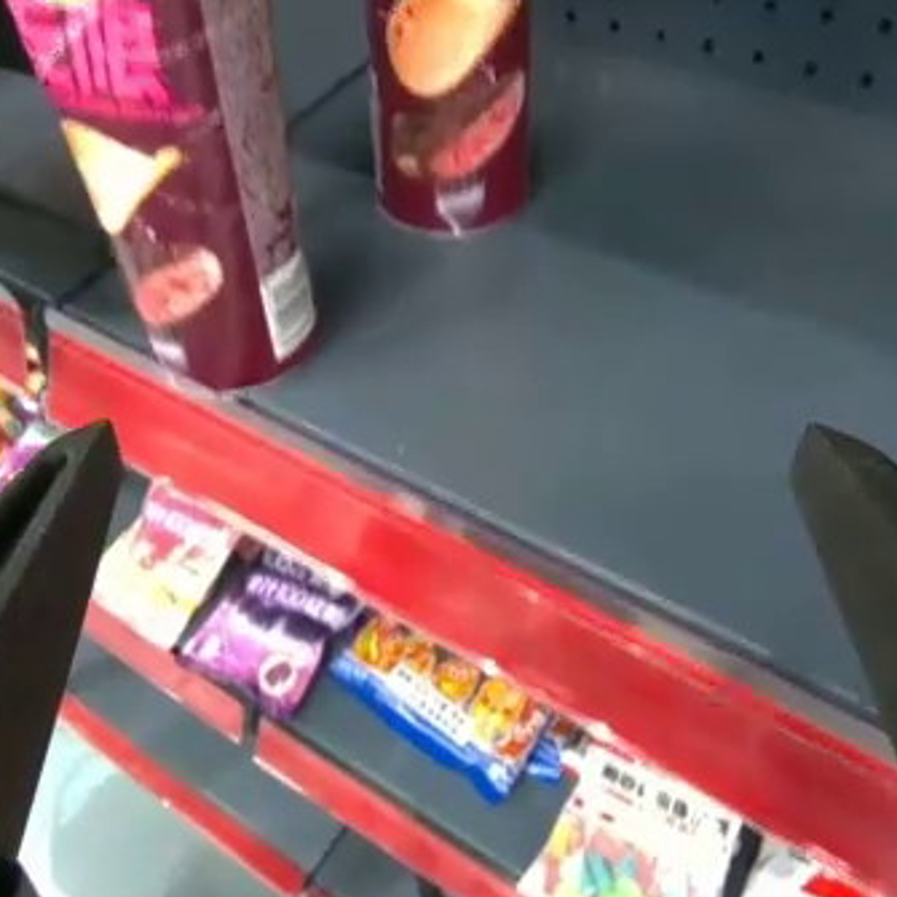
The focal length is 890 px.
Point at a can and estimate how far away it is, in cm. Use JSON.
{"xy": [451, 44], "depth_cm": 30.9}
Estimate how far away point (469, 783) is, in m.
0.64
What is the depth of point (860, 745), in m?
0.23
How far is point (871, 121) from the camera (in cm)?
40.4
